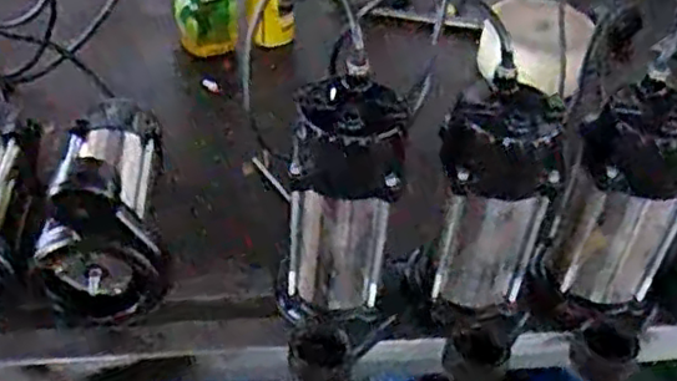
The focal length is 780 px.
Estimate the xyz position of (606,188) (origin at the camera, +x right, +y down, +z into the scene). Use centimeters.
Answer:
(22.4, -0.2, 64.9)

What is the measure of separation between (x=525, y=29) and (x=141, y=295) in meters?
0.641

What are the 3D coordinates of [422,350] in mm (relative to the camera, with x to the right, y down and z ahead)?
(78, 150, 732)

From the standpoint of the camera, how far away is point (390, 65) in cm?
116.3

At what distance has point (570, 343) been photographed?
2.447 feet

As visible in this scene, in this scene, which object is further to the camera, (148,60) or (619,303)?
(148,60)

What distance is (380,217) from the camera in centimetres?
63.9

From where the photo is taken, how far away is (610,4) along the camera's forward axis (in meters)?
1.399

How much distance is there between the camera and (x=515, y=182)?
0.610 metres

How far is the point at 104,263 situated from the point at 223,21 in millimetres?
447

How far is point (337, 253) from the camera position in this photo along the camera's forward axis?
672 mm

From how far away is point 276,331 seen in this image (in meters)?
0.712

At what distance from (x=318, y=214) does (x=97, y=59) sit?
1.952 ft

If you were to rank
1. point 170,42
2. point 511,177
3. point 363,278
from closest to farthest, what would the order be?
point 511,177, point 363,278, point 170,42

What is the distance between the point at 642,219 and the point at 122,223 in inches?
17.32

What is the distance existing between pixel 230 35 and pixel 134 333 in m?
0.473

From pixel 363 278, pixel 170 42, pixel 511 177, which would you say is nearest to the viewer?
pixel 511 177

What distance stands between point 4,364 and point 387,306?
0.340m

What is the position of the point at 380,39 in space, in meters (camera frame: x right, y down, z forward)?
(0.063, -0.224, 1.155)

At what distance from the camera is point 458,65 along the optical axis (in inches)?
45.26

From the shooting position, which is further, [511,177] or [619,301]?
[619,301]

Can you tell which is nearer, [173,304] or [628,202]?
[628,202]

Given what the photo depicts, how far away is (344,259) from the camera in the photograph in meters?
0.675
